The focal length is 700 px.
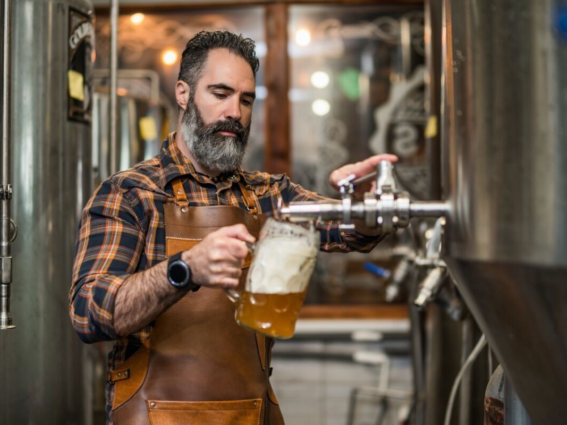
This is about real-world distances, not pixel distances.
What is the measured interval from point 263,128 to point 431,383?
1.89 metres

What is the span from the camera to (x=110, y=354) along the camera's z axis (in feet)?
4.97

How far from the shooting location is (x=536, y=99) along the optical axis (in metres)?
0.79

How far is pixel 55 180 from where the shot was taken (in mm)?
1928

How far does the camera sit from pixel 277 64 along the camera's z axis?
395cm

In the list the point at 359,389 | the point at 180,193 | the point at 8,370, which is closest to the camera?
the point at 180,193

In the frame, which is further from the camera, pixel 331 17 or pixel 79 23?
pixel 331 17

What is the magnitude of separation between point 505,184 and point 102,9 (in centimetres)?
359

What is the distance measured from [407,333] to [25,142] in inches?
99.6

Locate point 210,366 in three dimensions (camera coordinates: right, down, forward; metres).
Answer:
(-0.15, 0.31, 1.44)

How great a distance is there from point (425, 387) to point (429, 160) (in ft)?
2.84

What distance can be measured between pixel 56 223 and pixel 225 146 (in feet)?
2.09

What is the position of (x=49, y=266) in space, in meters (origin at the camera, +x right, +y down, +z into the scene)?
(-0.64, 0.15, 1.91)

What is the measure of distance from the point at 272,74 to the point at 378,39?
2.04 feet

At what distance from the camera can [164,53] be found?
396 centimetres

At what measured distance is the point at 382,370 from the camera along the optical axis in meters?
3.76

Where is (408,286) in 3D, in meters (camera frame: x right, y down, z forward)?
(0.70, 0.42, 3.96)

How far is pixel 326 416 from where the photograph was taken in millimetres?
3897

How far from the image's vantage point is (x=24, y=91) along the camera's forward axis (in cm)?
188

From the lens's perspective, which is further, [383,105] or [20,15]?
[383,105]

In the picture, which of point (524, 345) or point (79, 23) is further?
point (79, 23)

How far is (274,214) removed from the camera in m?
1.68

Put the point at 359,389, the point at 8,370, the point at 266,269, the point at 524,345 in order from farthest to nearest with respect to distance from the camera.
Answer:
the point at 359,389
the point at 8,370
the point at 266,269
the point at 524,345
